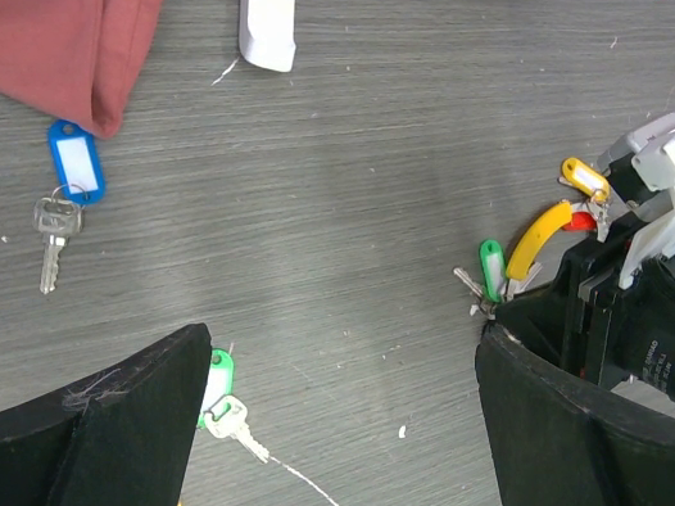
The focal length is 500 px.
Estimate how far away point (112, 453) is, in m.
0.088
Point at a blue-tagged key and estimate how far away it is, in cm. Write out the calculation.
Position in the image: (73, 150)
Opposite edges: (56, 167), (98, 156)
Apparent span = √((98 - 56)² + (167 - 156)²) = 43 px
True span ≈ 2.3 cm
Distance from the camera = focal length · true span / apparent span = 500 · 2.3 / 43 = 26.7 cm
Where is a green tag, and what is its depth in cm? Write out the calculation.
Position in the image: (222, 367)
Opposite edges: (213, 417), (226, 351)
Apparent span = √((226 - 213)² + (417 - 351)²) = 67 px
True span ≈ 4.1 cm
Distance from the camera = focal length · true span / apparent span = 500 · 4.1 / 67 = 30.6 cm
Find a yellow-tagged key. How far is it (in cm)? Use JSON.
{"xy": [578, 175], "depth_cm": 41.3}
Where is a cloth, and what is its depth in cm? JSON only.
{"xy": [59, 40], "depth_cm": 25.1}
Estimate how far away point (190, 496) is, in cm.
30.6
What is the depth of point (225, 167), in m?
0.311
